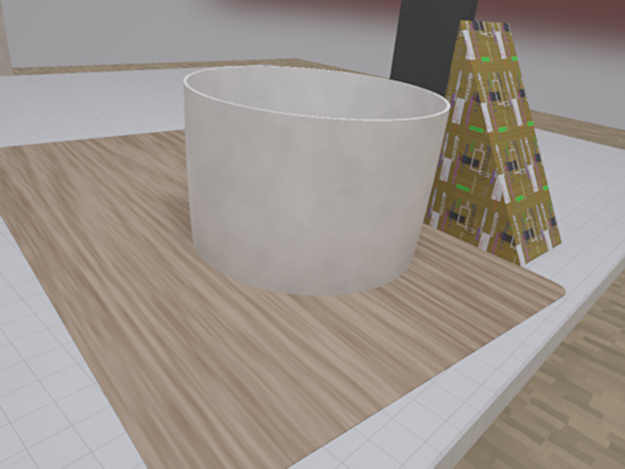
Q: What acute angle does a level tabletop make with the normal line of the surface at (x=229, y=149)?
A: about 1°
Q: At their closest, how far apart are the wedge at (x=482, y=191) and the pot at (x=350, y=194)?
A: about 1.0 inches
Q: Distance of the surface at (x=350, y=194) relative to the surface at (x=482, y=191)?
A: about 6.7 inches
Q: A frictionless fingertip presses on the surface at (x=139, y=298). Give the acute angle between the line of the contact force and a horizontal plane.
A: about 90°
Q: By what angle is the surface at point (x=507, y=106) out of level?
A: about 60°
